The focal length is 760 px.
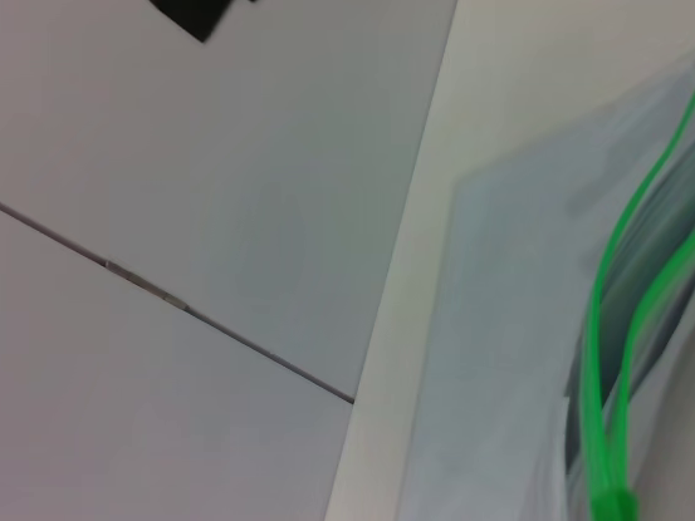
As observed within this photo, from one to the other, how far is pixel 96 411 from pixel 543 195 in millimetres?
258

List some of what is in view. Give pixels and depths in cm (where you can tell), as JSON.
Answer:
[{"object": "small green slider", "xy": [613, 520]}, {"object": "pale bag", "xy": [503, 365], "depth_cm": 38.1}]

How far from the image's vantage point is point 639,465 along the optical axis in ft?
0.979

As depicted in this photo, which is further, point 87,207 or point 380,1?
point 380,1

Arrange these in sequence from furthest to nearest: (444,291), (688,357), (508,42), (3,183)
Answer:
(508,42)
(444,291)
(3,183)
(688,357)

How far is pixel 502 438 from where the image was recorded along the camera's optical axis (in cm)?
35.7

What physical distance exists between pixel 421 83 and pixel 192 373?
0.295 meters

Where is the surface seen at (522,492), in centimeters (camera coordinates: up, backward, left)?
(-10.0, -33.1, -7.5)

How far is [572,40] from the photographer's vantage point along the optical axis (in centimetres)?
48.2

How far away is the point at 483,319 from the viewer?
41.1 cm

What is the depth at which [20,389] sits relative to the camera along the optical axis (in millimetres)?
339

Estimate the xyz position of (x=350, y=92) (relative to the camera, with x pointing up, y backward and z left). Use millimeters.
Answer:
(114, -516, -2)

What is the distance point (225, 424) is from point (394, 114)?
256 mm

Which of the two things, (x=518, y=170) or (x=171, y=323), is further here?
(x=518, y=170)

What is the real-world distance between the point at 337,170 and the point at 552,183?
0.139 meters

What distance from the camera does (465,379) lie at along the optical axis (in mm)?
398

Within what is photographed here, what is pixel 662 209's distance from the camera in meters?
0.351

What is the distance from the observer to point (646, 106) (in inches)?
15.52
